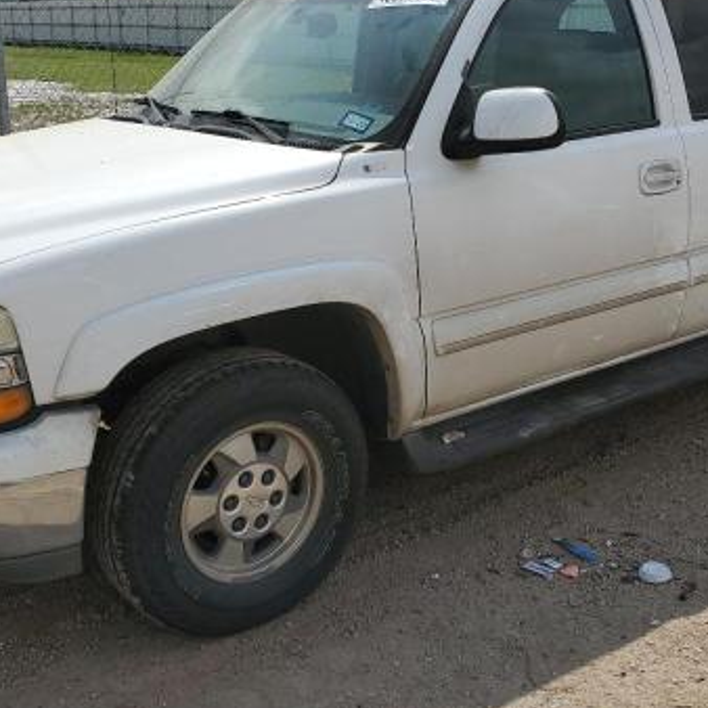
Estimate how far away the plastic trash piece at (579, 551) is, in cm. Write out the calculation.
Endpoints: (555, 540), (600, 559)
True size ≈ 16.6 cm
Size in pixels = √((600 - 555)² + (559 - 540)²) = 49 px
Focal length ≈ 1130 px
Depth = focal length · true size / size in pixels = 1130 · 16.6 / 49 = 382.8 cm
